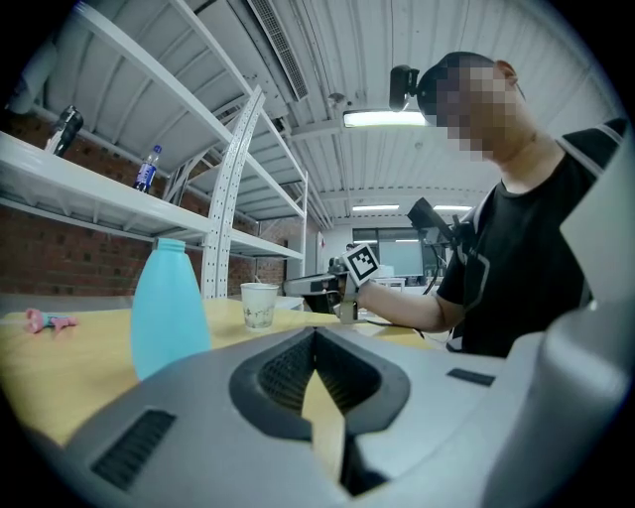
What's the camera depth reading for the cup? 253mm
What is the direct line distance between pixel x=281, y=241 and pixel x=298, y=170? 1260mm
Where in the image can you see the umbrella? The camera can't see the umbrella from here.
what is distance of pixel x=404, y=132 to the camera 1648mm
